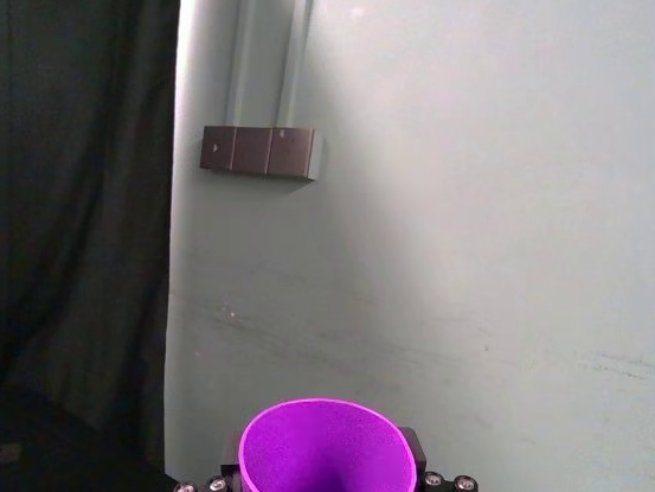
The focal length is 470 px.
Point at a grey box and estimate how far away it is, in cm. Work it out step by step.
Location: (259, 151)
Edge pixels: (248, 173), (254, 127)
Apparent span = √((254 − 248)² + (173 − 127)²) = 46 px
Physical span ≈ 8.8 cm
Depth = focal length × physical span ÷ apparent span = 470 × 8.8 ÷ 46 = 89.9 cm
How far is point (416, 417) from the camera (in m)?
0.774
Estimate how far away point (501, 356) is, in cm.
69.9
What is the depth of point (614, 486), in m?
0.633
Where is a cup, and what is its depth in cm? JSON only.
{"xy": [323, 471], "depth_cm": 16.0}
